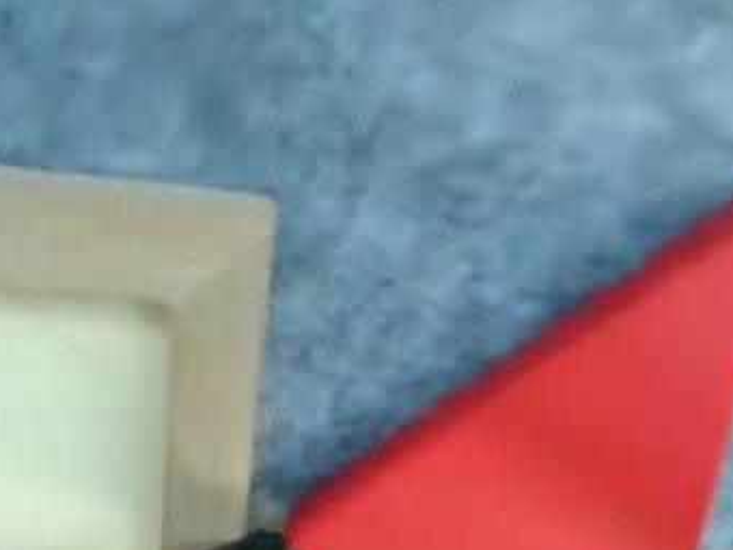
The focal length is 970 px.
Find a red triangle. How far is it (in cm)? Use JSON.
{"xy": [507, 546], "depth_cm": 11.4}
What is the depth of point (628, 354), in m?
0.104
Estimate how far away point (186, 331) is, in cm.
10.0
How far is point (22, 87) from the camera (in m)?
0.097
